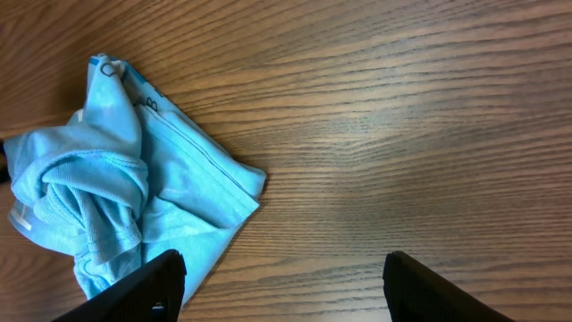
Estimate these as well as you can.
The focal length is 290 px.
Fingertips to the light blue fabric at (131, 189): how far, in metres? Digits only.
0.184
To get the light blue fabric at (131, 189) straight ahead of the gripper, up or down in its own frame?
down
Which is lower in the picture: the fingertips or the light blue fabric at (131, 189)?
the fingertips
